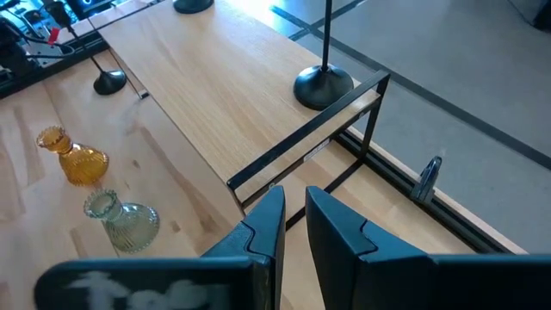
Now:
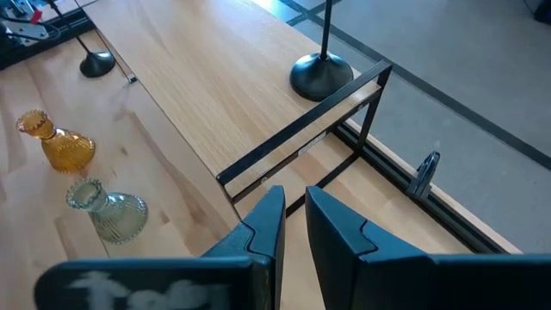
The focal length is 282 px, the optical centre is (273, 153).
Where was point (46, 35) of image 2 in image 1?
[62, 56]
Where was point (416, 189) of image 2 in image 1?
[419, 193]
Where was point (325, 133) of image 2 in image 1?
[328, 140]
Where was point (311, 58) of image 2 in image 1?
[313, 70]
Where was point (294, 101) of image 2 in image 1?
[298, 110]
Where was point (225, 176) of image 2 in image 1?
[234, 182]
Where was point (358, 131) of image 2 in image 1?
[361, 138]
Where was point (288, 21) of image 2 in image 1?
[291, 37]
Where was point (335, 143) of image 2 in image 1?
[338, 150]
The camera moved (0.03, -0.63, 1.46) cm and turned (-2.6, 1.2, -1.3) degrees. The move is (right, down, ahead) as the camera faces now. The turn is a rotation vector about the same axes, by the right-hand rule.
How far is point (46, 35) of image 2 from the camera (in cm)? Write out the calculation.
Same point in image 1: (62, 56)
Lens distortion: small
Corrected for the turn = (62, 56) rotated by (2.6, -1.2, 1.3) degrees = (51, 35)
Shift in x = 51 - 46 = 5 px, too small to triangulate
Depth ~ 60.4 cm
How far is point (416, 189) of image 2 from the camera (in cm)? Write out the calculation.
Same point in image 1: (419, 193)
Lens distortion: small
Corrected for the turn = (419, 193) rotated by (2.6, -1.2, 1.3) degrees = (410, 183)
Shift in x = 410 - 416 = -6 px, too small to triangulate
Depth ~ 36.4 cm
